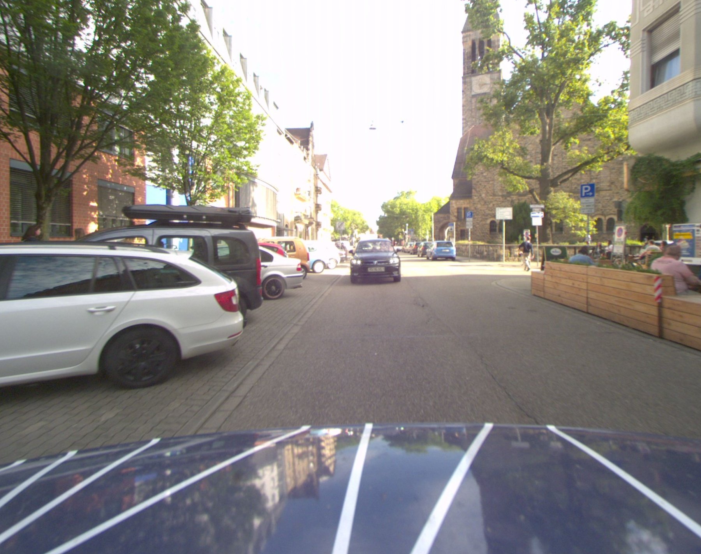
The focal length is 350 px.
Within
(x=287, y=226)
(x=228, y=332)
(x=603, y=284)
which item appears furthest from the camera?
(x=287, y=226)

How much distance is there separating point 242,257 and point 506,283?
970cm

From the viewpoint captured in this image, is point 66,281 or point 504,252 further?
point 504,252

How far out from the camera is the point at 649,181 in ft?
28.8

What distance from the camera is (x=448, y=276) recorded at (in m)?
15.5

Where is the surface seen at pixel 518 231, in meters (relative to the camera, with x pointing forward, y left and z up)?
(36.29, -17.88, 4.84)

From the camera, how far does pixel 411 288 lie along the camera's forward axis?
11.8 meters

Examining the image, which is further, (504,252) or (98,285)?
(504,252)

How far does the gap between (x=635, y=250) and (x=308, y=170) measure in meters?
50.9

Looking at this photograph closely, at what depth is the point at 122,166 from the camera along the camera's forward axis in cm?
1507

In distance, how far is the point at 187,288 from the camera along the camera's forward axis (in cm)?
411

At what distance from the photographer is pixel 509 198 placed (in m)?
38.8

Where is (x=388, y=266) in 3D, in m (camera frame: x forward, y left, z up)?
(12.86, -1.44, 0.42)

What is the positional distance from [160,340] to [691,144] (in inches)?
465

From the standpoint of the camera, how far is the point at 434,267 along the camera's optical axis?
20.3m

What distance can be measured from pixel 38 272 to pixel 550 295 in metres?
8.96

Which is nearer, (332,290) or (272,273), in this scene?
(272,273)

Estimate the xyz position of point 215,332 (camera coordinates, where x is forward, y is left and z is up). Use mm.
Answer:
(4139, 1502, -603)

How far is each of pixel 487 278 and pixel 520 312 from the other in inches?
271

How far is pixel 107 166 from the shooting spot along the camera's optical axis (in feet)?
52.2

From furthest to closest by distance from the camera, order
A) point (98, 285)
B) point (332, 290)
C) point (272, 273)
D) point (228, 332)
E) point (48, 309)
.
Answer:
1. point (332, 290)
2. point (272, 273)
3. point (228, 332)
4. point (98, 285)
5. point (48, 309)

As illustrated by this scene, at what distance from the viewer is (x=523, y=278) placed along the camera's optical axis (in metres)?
14.3

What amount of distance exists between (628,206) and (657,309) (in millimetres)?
8010
